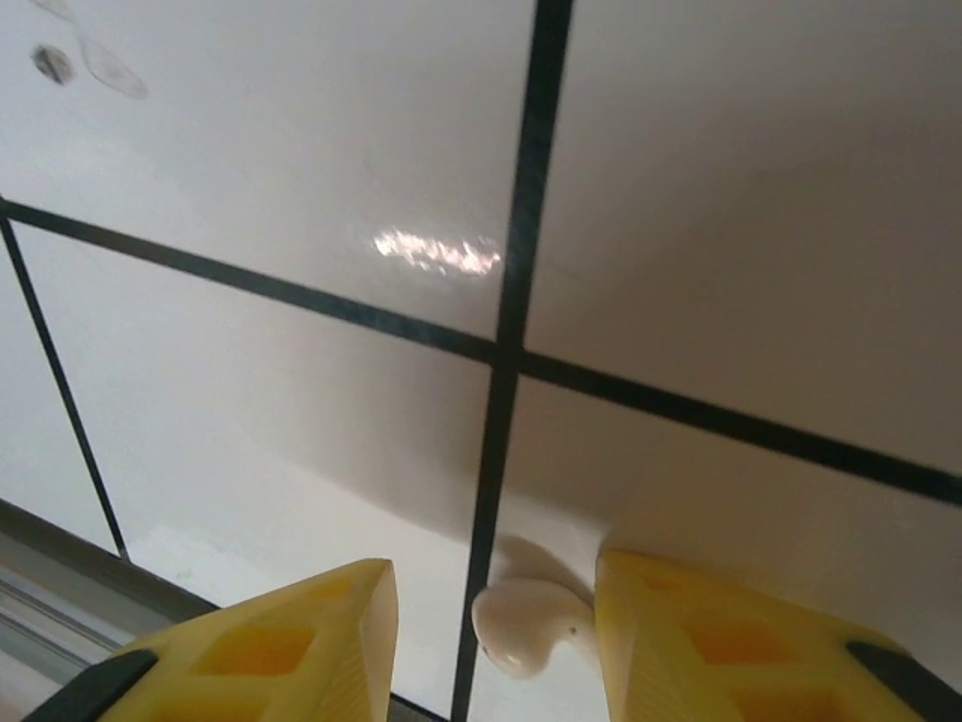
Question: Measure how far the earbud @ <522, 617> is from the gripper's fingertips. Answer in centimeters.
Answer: It's 0.8 centimeters.

